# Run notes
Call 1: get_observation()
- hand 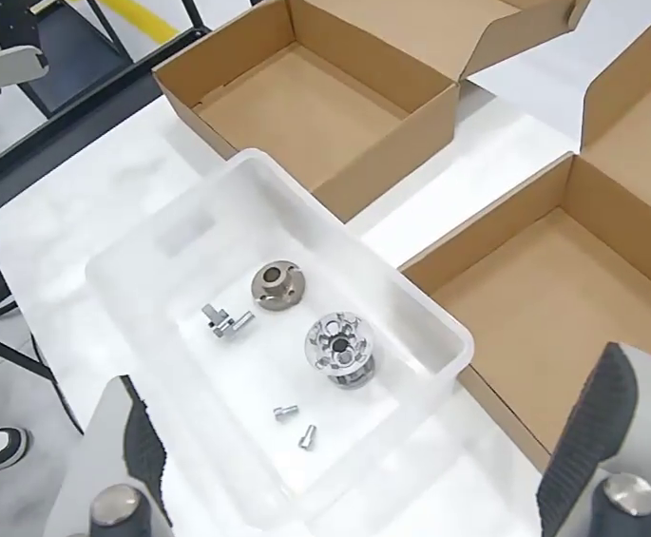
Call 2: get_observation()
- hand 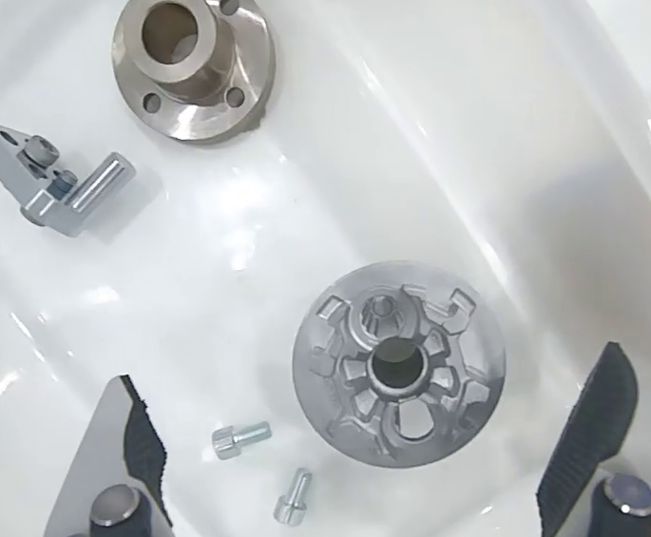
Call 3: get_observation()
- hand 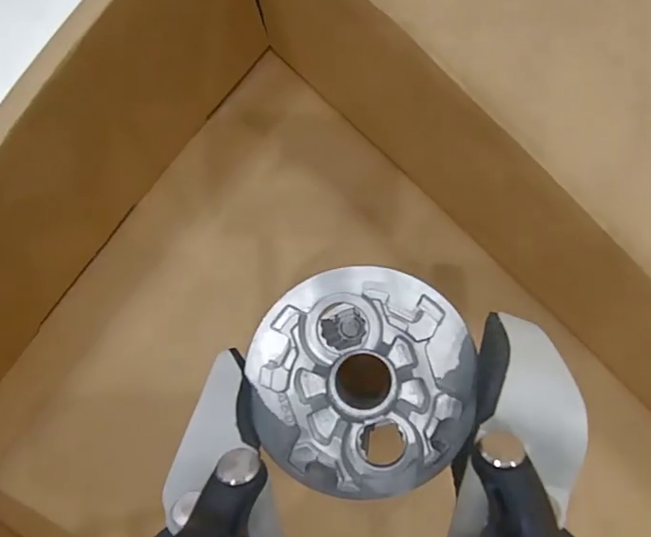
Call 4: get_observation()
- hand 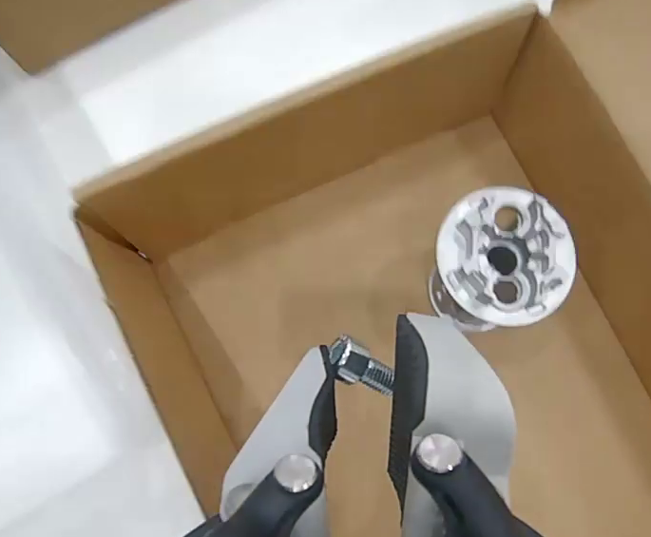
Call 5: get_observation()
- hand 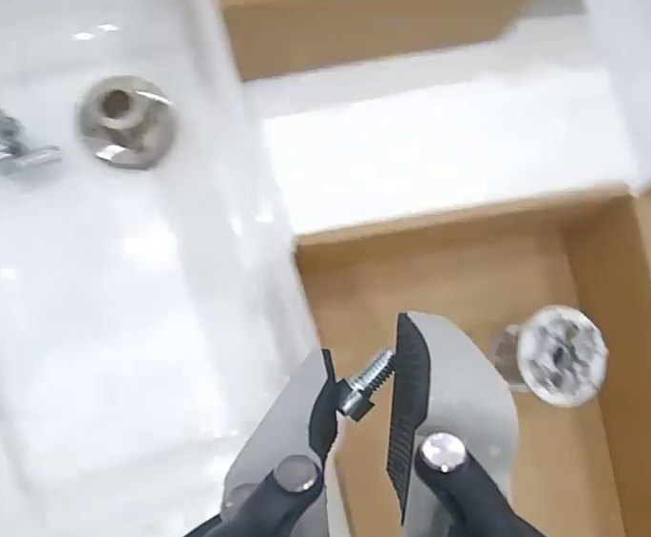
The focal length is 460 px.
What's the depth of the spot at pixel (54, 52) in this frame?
31.7 centimetres
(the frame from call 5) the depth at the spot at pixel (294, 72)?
32.2 centimetres
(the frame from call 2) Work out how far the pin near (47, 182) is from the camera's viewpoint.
17.8 centimetres
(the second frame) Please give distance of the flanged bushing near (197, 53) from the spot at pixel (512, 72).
10.7 centimetres
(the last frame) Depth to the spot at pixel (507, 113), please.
33.4 centimetres
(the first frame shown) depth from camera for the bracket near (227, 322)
46.2 centimetres
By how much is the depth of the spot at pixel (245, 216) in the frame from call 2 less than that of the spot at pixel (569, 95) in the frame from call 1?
109.1 centimetres
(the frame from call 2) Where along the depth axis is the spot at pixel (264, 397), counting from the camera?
18.5 centimetres
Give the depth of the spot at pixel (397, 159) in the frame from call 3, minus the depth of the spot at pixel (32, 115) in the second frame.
-2.8 centimetres
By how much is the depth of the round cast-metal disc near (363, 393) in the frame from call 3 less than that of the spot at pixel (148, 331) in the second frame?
8.2 centimetres
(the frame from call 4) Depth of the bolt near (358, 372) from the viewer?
12.2 centimetres
